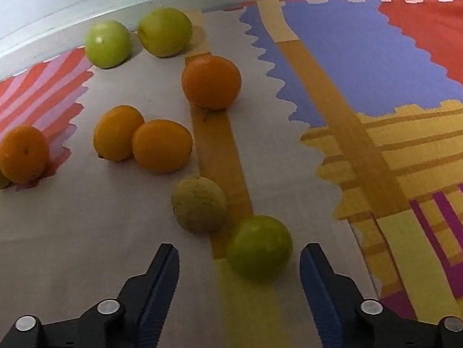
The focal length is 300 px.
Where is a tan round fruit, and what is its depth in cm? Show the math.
Position in the image: (198, 203)
Edge pixels: (199, 176), (199, 234)
Apparent size = 234 - 176 = 58 px
True size ≈ 2.9 cm
Distance from the camera = focal length * true size / apparent size = 300 * 2.9 / 58 = 15.0 cm
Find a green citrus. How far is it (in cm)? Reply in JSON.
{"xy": [259, 248], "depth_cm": 12.1}
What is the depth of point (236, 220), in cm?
15.3
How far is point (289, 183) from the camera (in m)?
0.16
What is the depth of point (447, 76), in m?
0.22
